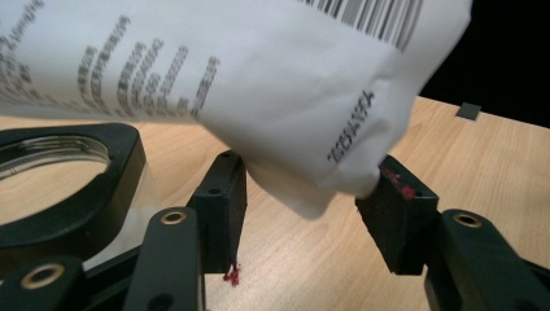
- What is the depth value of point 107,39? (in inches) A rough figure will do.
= 3
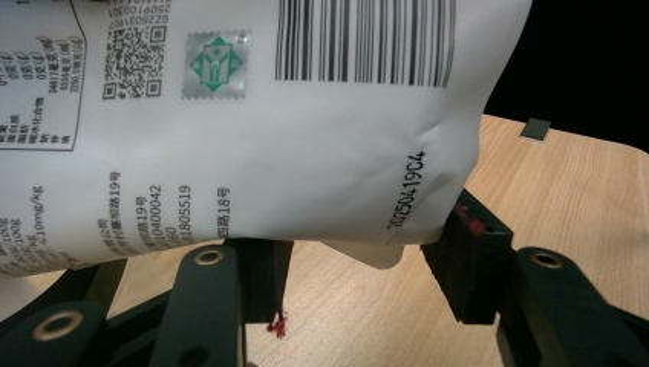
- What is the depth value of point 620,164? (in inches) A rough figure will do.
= 11
